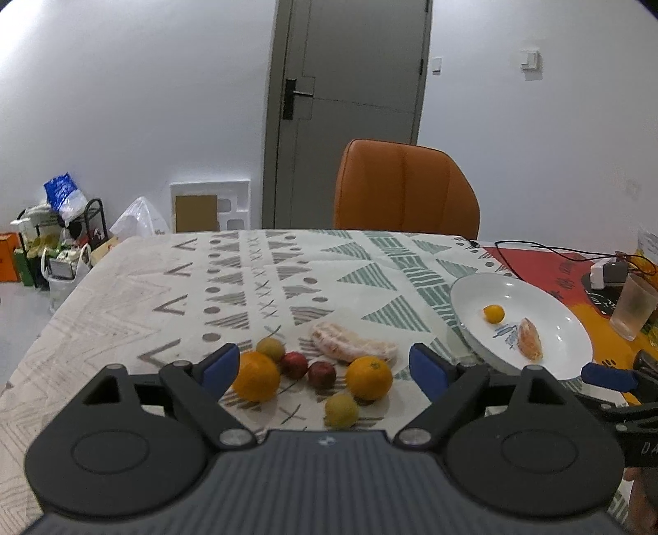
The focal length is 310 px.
Moving the white plate near [563, 335] over to the orange fruit near [369, 377] requires a horizontal shift in the frame to the left.
The green-yellow round fruit near [341, 409] sits, compared with the white plate near [563, 335], to the left in the photo.
